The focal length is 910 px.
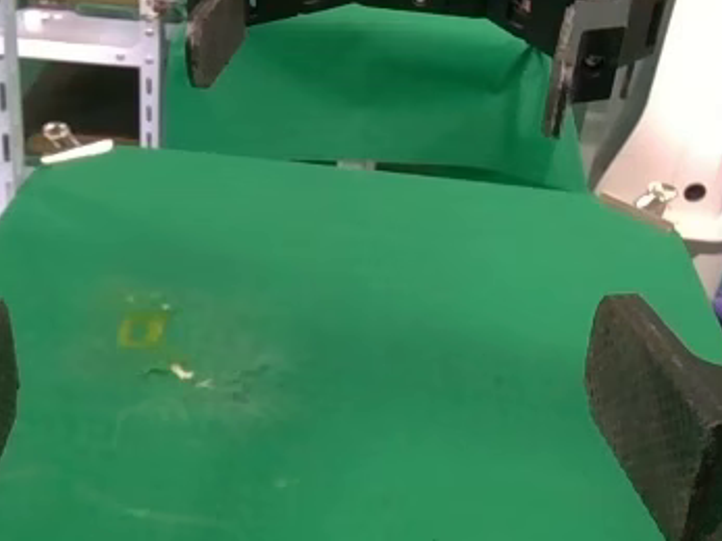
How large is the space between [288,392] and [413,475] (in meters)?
0.096

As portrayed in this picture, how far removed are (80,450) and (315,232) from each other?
29.3cm

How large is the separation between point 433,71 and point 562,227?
0.472 meters

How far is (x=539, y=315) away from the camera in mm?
682

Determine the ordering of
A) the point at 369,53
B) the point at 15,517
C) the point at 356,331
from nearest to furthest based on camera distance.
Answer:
the point at 15,517
the point at 356,331
the point at 369,53

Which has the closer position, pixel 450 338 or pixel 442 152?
pixel 450 338

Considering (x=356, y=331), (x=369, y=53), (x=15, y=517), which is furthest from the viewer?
(x=369, y=53)

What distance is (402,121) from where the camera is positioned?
1.227 meters

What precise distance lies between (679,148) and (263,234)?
1094 millimetres

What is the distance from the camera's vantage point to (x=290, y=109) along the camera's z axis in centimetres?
121.4

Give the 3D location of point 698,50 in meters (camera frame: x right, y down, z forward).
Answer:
(0.532, -0.353, 1.531)

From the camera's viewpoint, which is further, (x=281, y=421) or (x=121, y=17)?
(x=121, y=17)

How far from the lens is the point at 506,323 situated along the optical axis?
668 millimetres

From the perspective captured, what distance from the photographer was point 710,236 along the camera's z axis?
1.647 m

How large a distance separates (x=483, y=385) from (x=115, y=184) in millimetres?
357

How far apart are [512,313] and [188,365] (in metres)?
0.243

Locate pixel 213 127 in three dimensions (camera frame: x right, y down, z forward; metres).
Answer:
(-0.204, -0.195, 1.221)

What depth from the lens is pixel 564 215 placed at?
80.8 cm

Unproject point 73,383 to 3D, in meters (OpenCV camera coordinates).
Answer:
(-0.180, 0.071, 0.549)

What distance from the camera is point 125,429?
526 millimetres

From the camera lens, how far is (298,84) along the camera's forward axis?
119.9 centimetres

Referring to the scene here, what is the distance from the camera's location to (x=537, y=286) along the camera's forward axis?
0.713m
